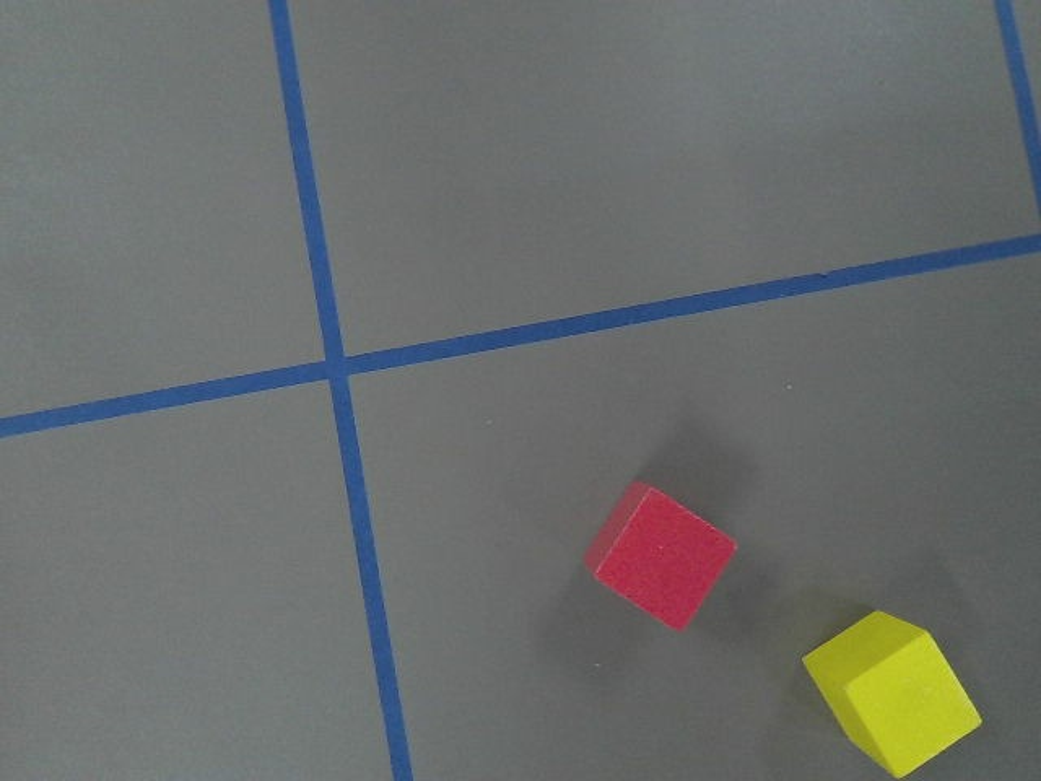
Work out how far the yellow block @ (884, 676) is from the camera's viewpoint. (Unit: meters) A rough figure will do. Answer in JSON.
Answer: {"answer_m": 0.36}
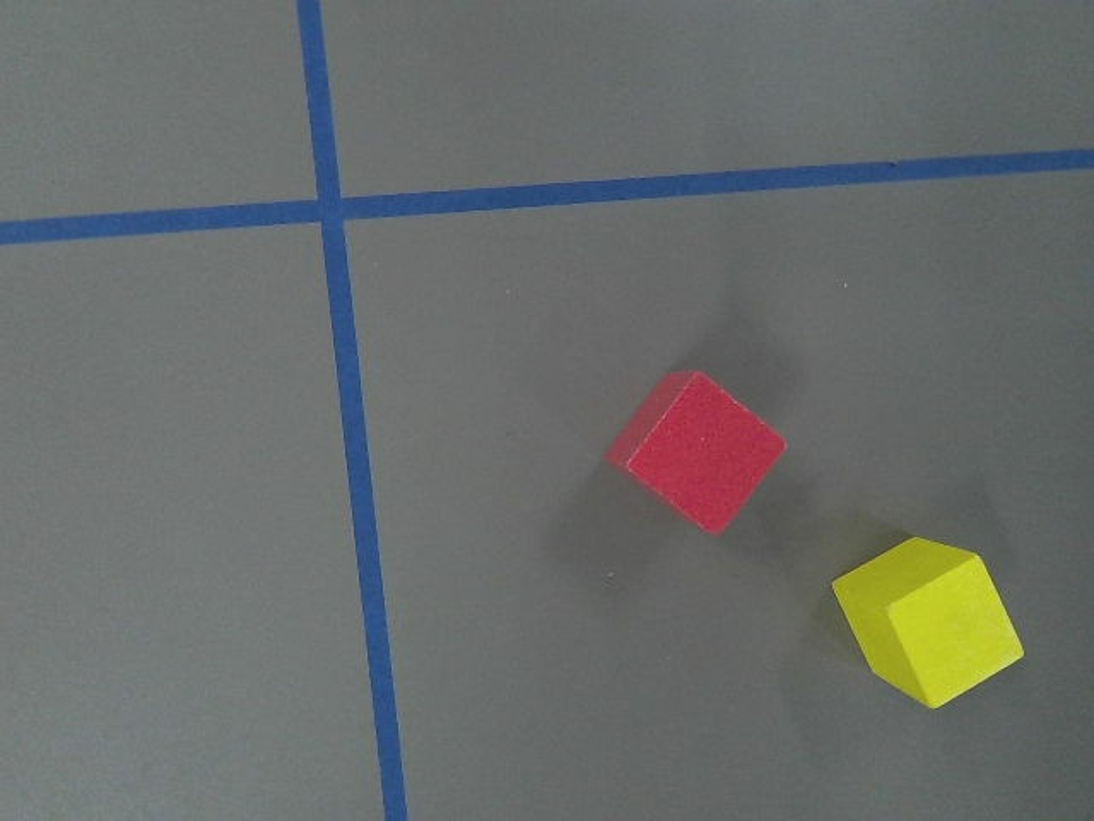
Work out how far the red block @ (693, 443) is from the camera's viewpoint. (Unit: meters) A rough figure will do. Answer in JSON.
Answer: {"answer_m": 0.33}
